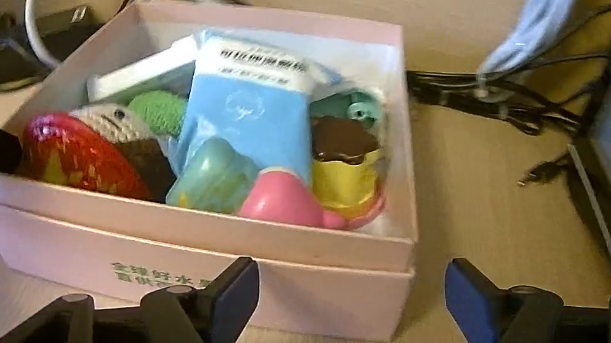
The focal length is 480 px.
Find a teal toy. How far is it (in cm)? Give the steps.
Pixel: (210, 174)
Opposite edges: (185, 165), (243, 201)
Span in the image = √((243 - 185)² + (201 - 165)²) = 68 px
Real span ≈ 2.9 cm
Depth = focal length × real span / span in the image = 480 × 2.9 / 68 = 20.5 cm
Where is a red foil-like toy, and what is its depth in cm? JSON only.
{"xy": [79, 158], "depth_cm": 18.3}
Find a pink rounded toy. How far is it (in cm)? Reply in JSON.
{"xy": [279, 199], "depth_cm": 18.6}
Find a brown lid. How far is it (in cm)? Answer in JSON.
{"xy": [344, 153], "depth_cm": 23.5}
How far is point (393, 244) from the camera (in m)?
0.172
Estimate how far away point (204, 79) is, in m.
0.244
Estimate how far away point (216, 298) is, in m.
0.101
